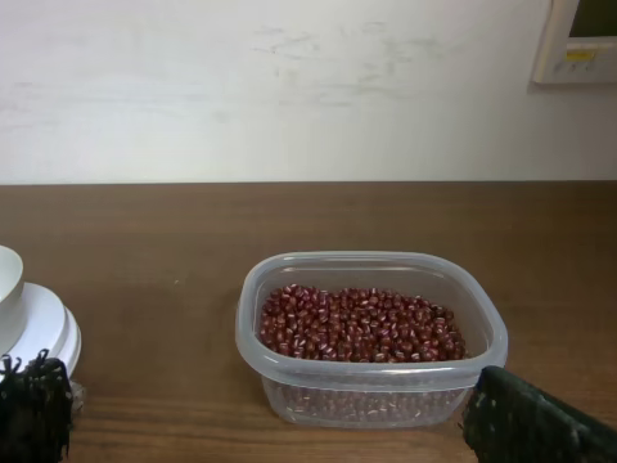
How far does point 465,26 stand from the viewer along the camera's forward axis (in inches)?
21.15

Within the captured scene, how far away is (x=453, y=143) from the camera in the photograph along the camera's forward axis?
615 millimetres

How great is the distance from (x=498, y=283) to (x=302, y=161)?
314 mm

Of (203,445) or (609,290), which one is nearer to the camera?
(203,445)

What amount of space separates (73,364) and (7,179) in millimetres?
460

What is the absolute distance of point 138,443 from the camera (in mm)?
260

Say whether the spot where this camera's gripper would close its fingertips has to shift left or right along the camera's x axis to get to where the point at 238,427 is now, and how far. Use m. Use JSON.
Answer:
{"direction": "left", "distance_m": 0.039}

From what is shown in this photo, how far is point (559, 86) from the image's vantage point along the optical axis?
1.908ft

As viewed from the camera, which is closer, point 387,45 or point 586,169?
point 387,45

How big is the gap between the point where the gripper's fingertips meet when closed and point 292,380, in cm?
14.1

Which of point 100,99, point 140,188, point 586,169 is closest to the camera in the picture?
point 100,99

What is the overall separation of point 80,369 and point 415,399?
24.6 cm

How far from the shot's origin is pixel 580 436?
67mm

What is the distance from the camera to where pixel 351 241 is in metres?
0.487

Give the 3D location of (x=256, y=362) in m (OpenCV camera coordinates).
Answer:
(-0.030, 0.073, 0.233)

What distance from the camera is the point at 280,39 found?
1.744 feet

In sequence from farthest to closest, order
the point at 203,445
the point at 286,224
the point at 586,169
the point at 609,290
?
the point at 586,169
the point at 286,224
the point at 609,290
the point at 203,445

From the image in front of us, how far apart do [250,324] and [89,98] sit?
46.7 cm

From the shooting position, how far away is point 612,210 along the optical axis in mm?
566

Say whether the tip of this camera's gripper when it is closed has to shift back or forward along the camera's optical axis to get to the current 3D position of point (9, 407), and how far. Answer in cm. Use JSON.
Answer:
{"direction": "back", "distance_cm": 2.6}

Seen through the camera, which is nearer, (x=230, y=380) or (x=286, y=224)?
(x=230, y=380)

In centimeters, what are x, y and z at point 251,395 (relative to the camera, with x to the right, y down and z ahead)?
(-4.1, 11.8, 29.7)

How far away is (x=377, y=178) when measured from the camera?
2.084ft

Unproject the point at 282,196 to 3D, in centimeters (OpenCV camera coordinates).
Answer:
(-3.8, -5.0, 58.8)

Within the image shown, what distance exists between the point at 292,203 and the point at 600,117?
0.445m

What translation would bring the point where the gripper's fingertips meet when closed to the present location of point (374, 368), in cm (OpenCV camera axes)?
(4.3, 3.9, 13.2)

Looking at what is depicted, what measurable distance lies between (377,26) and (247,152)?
0.780 feet
